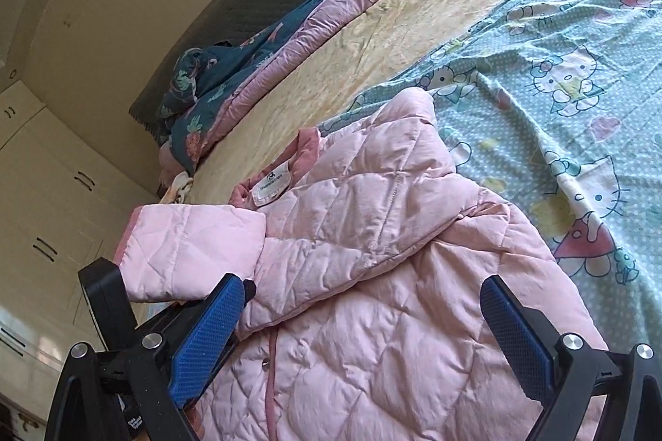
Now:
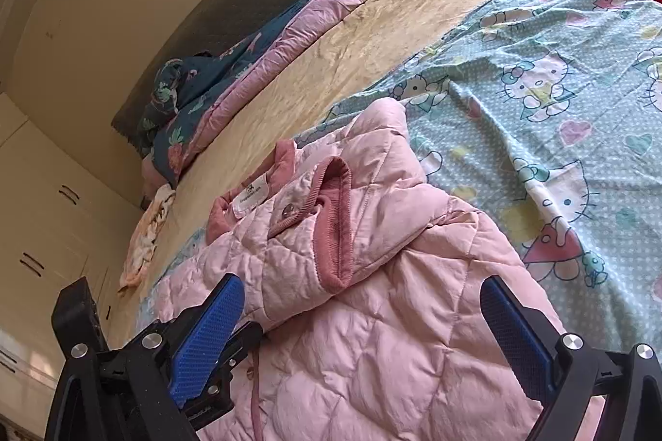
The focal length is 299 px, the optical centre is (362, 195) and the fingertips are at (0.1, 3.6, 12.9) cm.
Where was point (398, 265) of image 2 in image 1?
[427, 256]
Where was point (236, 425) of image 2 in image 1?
[249, 417]
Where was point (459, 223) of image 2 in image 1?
[490, 215]
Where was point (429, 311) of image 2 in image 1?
[459, 304]
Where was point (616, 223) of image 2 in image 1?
[646, 221]
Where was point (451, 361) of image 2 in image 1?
[481, 357]
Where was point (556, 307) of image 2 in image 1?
[586, 303]
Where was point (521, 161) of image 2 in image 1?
[553, 155]
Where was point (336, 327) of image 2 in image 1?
[360, 319]
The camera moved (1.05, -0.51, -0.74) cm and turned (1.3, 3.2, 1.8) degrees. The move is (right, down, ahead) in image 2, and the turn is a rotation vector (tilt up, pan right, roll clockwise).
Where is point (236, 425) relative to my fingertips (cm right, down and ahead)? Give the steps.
Same point in image 1: (249, 417)
Lens distortion: too large to triangulate
Depth by eye ≈ 22.3 cm
Right of the camera ≈ -13.2 cm
Down from the camera ≈ 24.1 cm
Offset = (right, down, depth) - fingertips = (-13.2, 24.1, 22.3) - (0.1, 3.6, 12.9) = (-13.3, 20.5, 9.4) cm
Between the fingers? no
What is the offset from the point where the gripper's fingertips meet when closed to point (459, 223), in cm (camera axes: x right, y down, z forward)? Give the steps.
Same point in image 1: (490, 215)
Lens distortion: too large to triangulate
Depth by eye ≈ 22.2 cm
Right of the camera ≈ 7.5 cm
Down from the camera ≈ 2.2 cm
Offset = (right, down, depth) - fingertips = (7.5, 2.2, 22.2) - (0.1, 3.6, 12.9) = (7.4, -1.4, 9.3) cm
Between the fingers? no
